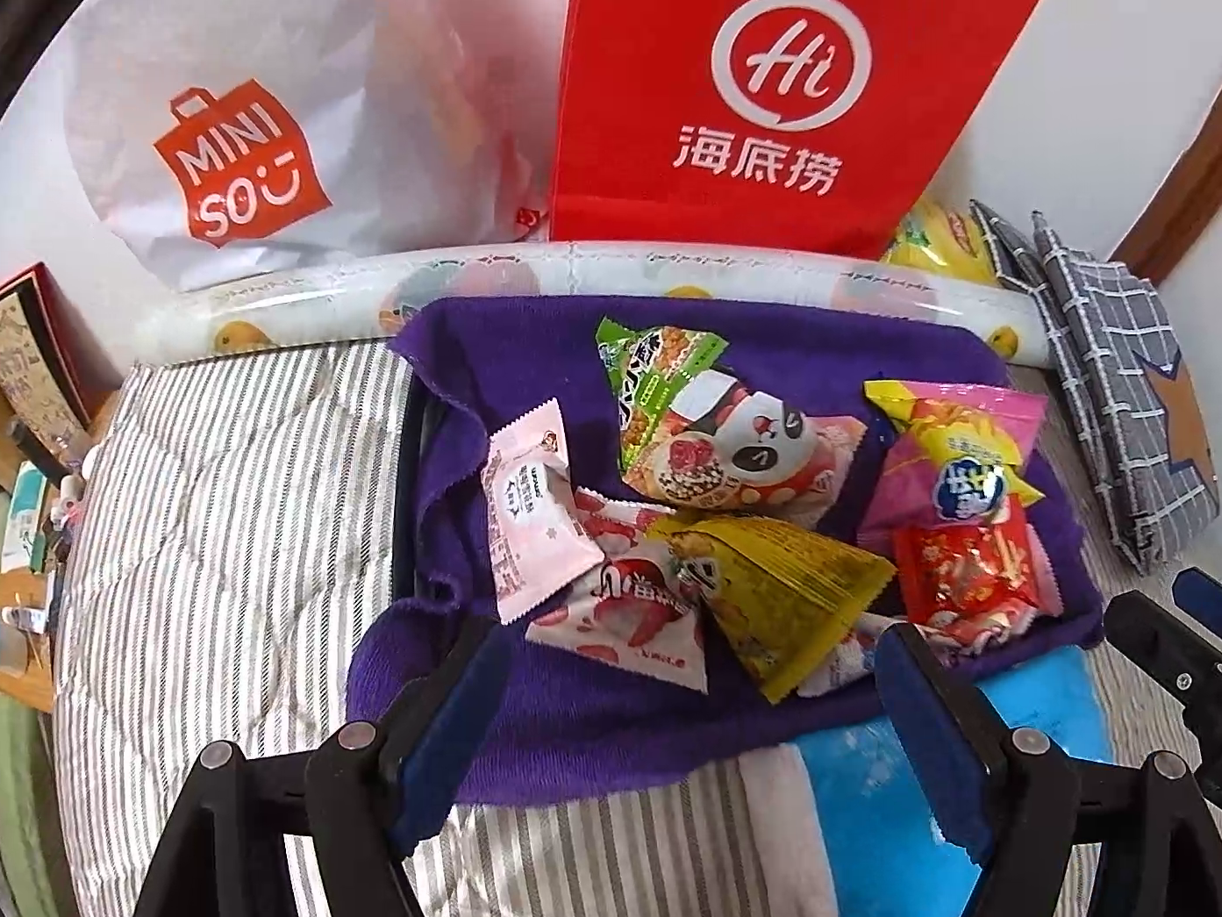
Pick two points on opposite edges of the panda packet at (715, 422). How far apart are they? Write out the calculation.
Actual span ≈ 9.6 cm
Edges: (618, 407), (857, 446)
Apparent span = sqrt((857 - 618)^2 + (446 - 407)^2) = 242 px
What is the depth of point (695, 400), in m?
0.197
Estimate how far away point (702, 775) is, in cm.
18.8
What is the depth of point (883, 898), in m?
0.125
